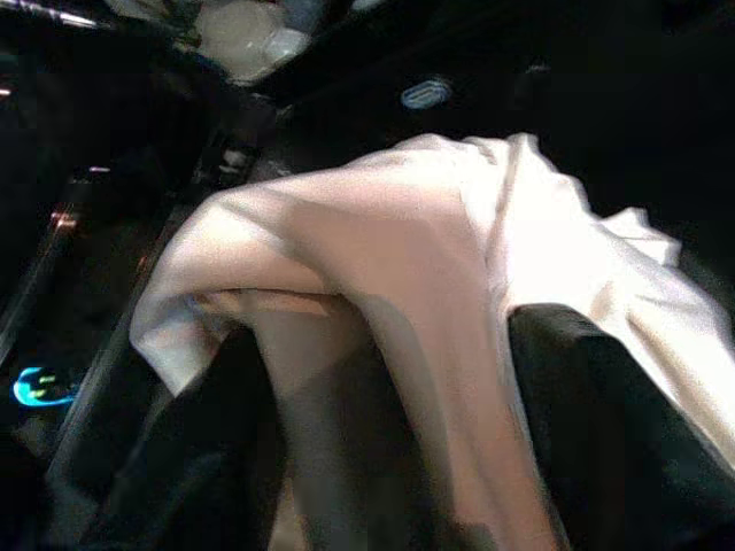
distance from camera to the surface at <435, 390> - 2.8 inches.
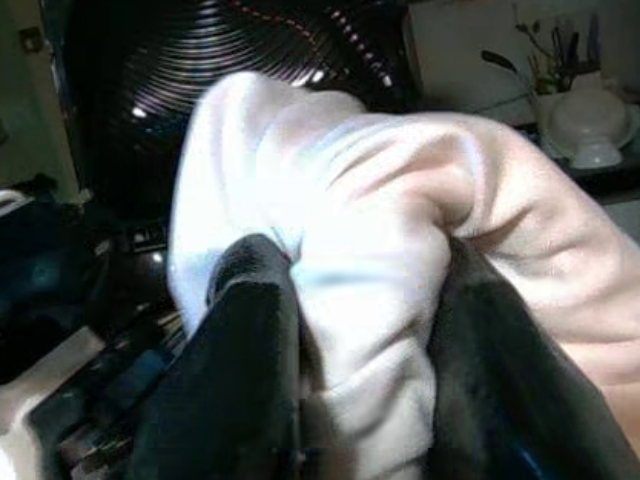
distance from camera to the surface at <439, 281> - 3.0 inches.
